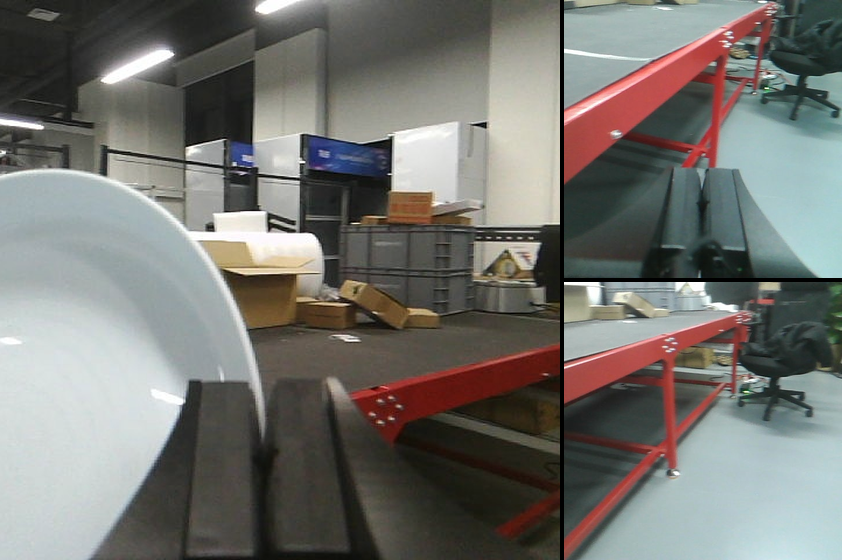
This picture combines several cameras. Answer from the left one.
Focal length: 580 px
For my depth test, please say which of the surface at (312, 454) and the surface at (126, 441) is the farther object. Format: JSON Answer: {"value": "surface at (126, 441)"}
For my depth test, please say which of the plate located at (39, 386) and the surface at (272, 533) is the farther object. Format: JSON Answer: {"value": "plate located at (39, 386)"}
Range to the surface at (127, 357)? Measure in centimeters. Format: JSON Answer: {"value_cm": 15.4}
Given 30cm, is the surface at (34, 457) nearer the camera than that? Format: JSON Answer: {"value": true}
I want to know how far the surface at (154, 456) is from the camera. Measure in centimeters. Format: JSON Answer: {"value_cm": 15.8}
